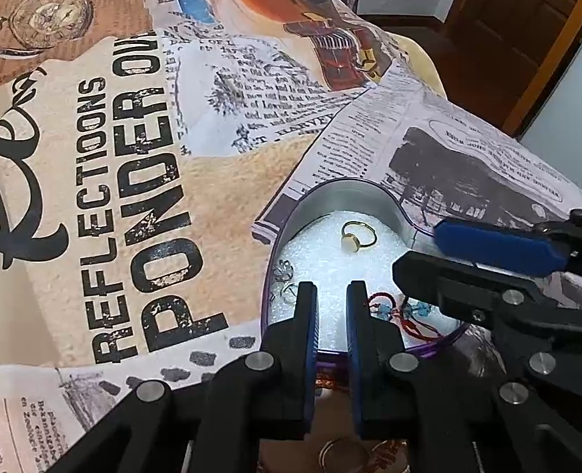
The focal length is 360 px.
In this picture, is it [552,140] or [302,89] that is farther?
[552,140]

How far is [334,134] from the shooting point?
24.7cm

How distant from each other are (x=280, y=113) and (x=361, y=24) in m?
0.323

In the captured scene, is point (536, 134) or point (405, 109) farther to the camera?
point (536, 134)

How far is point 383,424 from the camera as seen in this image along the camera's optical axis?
0.220 feet

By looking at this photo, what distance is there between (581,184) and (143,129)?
1.243 metres

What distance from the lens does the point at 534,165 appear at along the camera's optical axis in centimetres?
25.5

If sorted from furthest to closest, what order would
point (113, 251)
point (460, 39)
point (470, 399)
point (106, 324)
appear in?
point (460, 39)
point (113, 251)
point (106, 324)
point (470, 399)

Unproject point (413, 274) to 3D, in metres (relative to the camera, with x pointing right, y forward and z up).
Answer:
(0.045, 0.125, -0.014)

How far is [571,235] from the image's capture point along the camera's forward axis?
0.349ft

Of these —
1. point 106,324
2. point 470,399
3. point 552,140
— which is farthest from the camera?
point 552,140

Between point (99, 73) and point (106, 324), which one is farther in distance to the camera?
point (99, 73)

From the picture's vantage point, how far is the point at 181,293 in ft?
0.572

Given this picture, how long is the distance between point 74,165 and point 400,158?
223 millimetres

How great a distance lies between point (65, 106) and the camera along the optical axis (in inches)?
8.48

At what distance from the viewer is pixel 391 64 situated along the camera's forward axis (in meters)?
0.358

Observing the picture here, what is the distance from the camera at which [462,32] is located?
5.413 ft

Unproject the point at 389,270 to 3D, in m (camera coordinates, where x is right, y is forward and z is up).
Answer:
(0.047, 0.165, -0.016)

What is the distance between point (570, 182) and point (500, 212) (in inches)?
4.80

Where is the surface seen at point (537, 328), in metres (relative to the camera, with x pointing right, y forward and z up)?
(0.064, 0.076, -0.026)

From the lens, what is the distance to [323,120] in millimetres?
252

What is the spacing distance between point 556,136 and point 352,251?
118.5 cm

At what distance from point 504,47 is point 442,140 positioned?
179.0cm
